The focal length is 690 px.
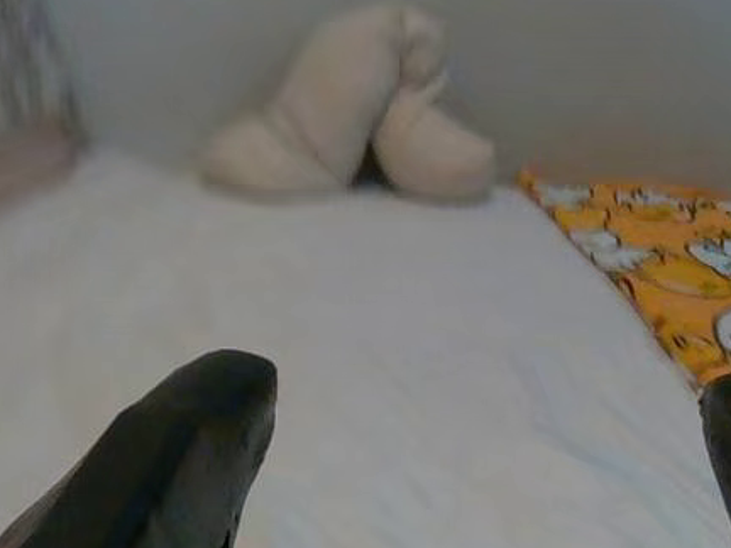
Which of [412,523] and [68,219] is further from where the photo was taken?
[68,219]

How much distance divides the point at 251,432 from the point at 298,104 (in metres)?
1.085

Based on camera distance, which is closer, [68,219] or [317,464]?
[317,464]

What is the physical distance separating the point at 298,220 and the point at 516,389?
1.650 feet

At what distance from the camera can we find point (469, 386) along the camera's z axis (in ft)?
1.904

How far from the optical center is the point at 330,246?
2.959ft

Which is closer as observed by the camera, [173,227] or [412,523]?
[412,523]

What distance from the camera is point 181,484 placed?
70 millimetres

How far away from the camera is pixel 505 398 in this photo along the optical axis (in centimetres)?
56.4

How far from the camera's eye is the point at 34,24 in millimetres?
1217

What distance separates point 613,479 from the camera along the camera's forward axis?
461 mm

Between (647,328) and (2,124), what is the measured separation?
0.955 meters

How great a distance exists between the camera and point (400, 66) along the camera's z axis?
1136 millimetres

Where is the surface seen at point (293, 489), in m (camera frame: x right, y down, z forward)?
(-0.046, 0.138, 0.440)

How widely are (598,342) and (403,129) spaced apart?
0.574m

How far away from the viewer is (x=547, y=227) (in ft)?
3.463

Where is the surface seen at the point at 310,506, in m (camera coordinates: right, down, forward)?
(-0.034, 0.144, 0.426)
